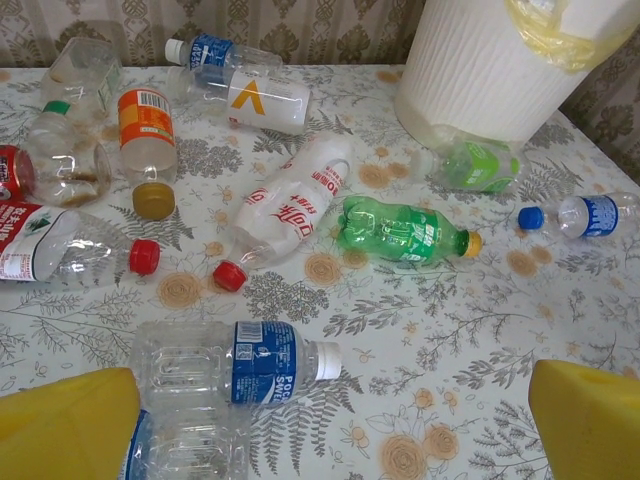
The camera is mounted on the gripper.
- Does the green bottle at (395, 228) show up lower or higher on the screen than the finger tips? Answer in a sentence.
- The green bottle at (395, 228) is higher in the image.
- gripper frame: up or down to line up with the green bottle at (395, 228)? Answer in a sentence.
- In the tool frame, the vertical direction toward the green bottle at (395, 228) is down.
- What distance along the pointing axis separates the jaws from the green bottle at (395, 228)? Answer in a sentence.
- The axial distance from the jaws to the green bottle at (395, 228) is 30.5 centimeters.
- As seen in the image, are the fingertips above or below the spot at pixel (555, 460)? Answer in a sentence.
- The fingertips appear above the spot at pixel (555, 460) in the image.
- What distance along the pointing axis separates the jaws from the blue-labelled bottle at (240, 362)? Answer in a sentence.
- The axial distance from the jaws to the blue-labelled bottle at (240, 362) is 14.8 centimeters.
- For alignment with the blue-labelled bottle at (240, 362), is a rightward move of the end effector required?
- no
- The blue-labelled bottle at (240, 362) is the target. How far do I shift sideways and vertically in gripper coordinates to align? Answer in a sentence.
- To center the blue-labelled bottle at (240, 362) on the tool axis, the gripper moves 6.3 centimeters left and 13.3 centimeters down.
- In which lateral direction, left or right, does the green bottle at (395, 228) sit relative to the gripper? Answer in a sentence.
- Measured against the claw, the green bottle at (395, 228) lies right.
